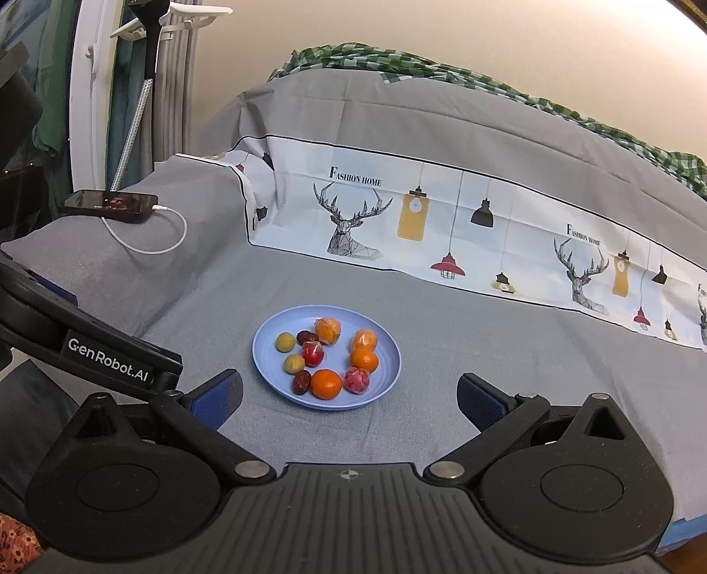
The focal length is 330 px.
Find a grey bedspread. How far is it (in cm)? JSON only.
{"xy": [199, 300], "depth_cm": 50.8}
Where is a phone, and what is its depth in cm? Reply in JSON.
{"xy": [128, 208], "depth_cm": 37.8}
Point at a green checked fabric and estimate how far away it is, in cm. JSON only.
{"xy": [396, 66], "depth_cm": 70.7}
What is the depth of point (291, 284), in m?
0.593
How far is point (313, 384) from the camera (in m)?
0.381
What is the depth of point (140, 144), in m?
0.785
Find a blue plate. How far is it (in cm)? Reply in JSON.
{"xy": [295, 319], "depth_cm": 49.2}
